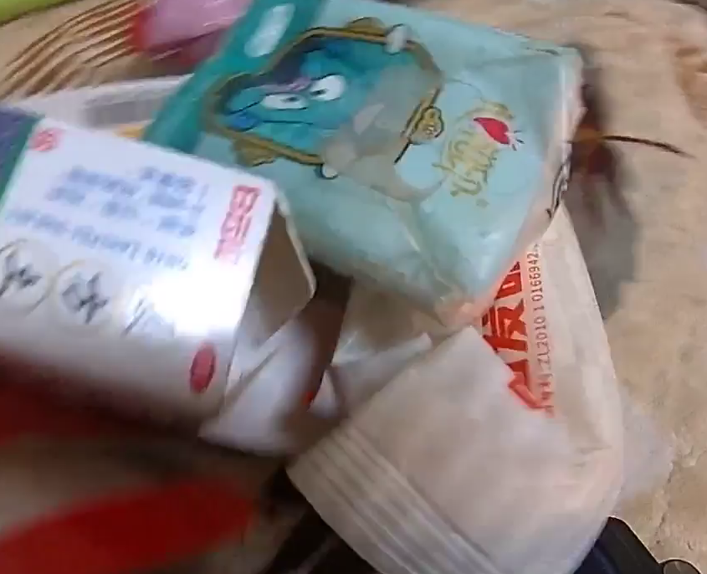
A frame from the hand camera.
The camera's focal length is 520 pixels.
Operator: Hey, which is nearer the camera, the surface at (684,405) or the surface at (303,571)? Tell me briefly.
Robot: Looks like the surface at (303,571).
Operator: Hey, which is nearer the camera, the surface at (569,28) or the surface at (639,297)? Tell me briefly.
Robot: Looks like the surface at (639,297).
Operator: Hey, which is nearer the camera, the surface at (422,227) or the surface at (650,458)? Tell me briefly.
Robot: Looks like the surface at (422,227).
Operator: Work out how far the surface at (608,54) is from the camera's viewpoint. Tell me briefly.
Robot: Depth: 21.3cm.
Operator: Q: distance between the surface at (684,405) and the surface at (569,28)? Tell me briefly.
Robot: They're about 20.1cm apart.
